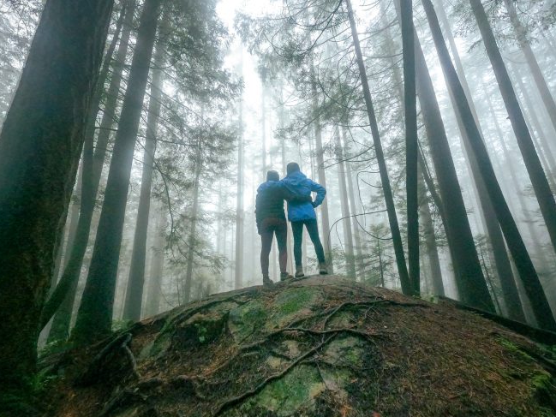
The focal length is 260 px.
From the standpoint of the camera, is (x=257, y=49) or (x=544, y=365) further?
(x=257, y=49)

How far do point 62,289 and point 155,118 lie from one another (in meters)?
9.20

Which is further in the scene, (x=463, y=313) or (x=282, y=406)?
(x=463, y=313)

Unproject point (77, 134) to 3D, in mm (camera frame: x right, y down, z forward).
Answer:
(-2207, -806, 2986)

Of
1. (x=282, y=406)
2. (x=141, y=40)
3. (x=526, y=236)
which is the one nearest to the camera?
(x=282, y=406)

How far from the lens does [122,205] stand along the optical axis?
560cm

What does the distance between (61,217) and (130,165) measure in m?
3.43

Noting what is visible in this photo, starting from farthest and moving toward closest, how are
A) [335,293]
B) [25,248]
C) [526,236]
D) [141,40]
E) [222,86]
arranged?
[526,236] > [222,86] > [141,40] > [335,293] > [25,248]

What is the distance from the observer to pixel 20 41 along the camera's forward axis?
7.46 m

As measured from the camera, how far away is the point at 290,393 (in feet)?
6.98

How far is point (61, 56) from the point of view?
2.90m

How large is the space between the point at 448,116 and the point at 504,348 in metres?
44.1

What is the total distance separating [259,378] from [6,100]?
83.2 ft

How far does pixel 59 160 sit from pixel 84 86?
92 cm

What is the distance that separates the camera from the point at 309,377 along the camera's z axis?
225cm

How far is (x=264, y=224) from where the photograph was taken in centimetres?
528

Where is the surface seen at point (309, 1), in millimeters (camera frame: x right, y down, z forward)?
(779, -4985, 6482)

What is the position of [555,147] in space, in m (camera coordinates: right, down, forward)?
(41.63, -9.04, 38.55)

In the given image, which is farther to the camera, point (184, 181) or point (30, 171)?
point (184, 181)

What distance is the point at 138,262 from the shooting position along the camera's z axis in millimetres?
9923

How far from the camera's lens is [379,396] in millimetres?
2002

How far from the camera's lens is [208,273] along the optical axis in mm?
17649

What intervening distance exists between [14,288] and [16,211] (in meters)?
0.69
